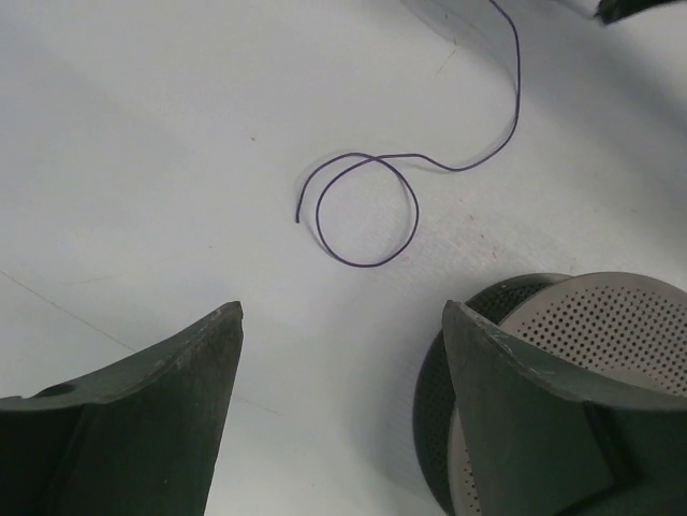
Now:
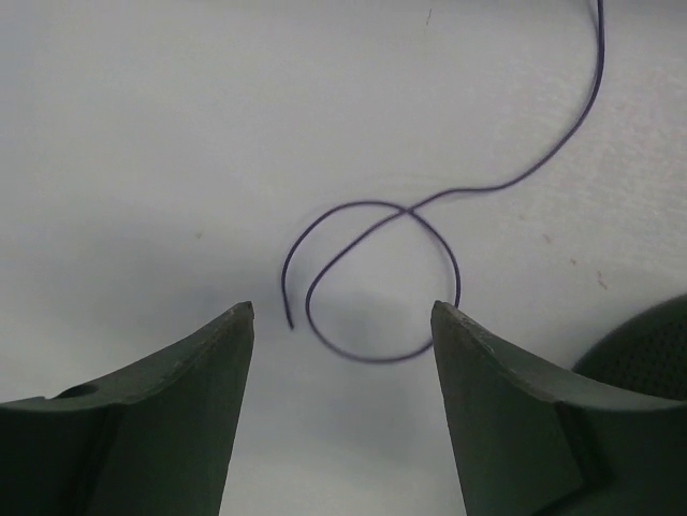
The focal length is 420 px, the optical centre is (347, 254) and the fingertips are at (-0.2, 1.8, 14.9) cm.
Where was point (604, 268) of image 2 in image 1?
[497, 245]
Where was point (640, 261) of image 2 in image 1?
[516, 247]
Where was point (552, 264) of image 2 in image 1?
[470, 234]
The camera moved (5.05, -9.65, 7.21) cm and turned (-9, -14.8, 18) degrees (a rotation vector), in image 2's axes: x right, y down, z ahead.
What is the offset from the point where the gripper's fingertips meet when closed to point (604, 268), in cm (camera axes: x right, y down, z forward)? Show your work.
In image 1: (497, 245)
Lens distortion: small
Corrected for the turn = (497, 245) rotated by (9, 14.8, -18) degrees = (616, 100)
Parallax in y = 100 − 268 = -168 px
Pixels from centre = 100 − 254 = -154 px
Depth = (focal length × move down − pixels from centre × move ahead) / parallax = (420 × (-9.65) − (-154) × 7.21) / (-168) = (-4053 − (-1110.34)) / (-168) = -2942.66 / (-168) = 17.5 cm
Right of the camera ≈ 10.9 cm
Down from the camera ≈ 0.6 cm
Offset = (right, down, depth) − fingertips = (10.9, 0.6, 17.5) − (-0.2, 1.8, 14.9) = (11.1, -1.2, 2.6) cm
Between the fingers? no
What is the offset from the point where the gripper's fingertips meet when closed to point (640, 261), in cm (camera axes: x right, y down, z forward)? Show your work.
In image 1: (516, 247)
Lens distortion: small
Corrected for the turn = (516, 247) rotated by (9, 14.8, -18) degrees = (641, 93)
Parallax in y = 93 − 261 = -168 px
Pixels from centre = 93 − 254 = -161 px
Depth = (focal length × move down − pixels from centre × move ahead) / parallax = (420 × (-9.65) − (-161) × 7.21) / (-168) = (-4053 − (-1160.81)) / (-168) = -2892.19 / (-168) = 17.2 cm
Right of the camera ≈ 12.2 cm
Down from the camera ≈ 0.3 cm
Offset = (right, down, depth) − fingertips = (12.2, 0.3, 17.2) − (-0.2, 1.8, 14.9) = (12.4, -1.5, 2.3) cm
Between the fingers? no
